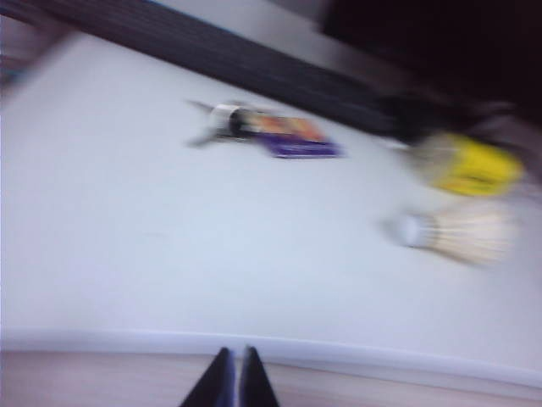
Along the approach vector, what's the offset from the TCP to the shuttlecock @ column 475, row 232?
Roughly 20.8 centimetres ahead of the tips.
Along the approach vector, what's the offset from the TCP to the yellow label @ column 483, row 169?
Roughly 34.4 centimetres ahead of the tips.
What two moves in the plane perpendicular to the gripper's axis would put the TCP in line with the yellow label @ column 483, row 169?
Move the gripper 24.0 centimetres right and 10.0 centimetres down.
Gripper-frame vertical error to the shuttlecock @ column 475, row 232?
The gripper's vertical error to the shuttlecock @ column 475, row 232, expressed in its own frame, is 9.8 centimetres down.
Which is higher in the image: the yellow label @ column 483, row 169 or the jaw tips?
The yellow label @ column 483, row 169 is higher in the image.
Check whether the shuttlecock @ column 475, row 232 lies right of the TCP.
Yep.
